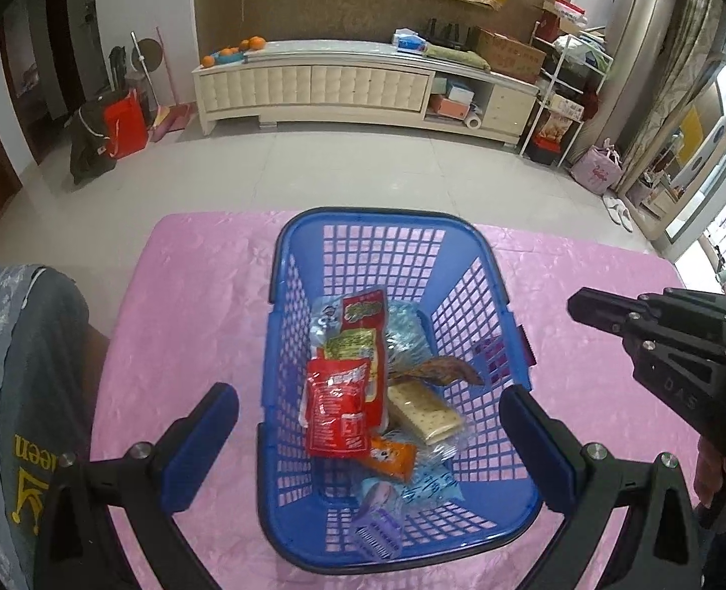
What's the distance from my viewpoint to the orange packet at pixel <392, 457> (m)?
Approximately 0.198 meters.
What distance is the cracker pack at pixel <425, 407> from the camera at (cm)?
Approximately 24.1 centimeters.
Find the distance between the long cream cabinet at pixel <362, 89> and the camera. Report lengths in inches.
Approximately 45.6 inches.
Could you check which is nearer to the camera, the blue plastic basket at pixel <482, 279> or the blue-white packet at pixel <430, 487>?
The blue-white packet.
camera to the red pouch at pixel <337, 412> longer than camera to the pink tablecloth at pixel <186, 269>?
No.
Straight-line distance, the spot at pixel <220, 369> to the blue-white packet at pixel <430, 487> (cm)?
Approximately 22.7 centimeters.
